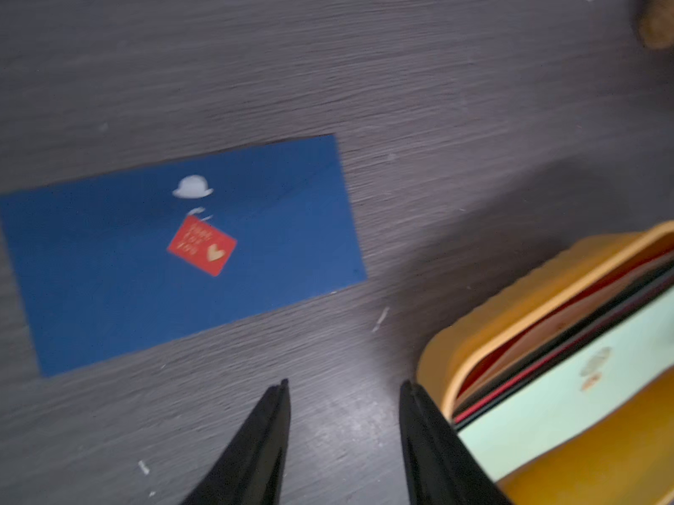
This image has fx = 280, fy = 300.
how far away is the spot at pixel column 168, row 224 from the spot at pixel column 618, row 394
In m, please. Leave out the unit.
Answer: 0.359
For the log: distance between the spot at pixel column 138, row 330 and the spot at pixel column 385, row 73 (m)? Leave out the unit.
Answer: 0.254
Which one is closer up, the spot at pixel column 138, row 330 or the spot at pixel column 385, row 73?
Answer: spot at pixel column 138, row 330
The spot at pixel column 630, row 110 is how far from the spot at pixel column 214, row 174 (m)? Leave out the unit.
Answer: 0.396
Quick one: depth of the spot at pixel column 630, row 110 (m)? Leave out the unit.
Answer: 0.277
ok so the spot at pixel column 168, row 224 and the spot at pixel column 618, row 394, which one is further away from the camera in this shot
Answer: spot at pixel column 618, row 394
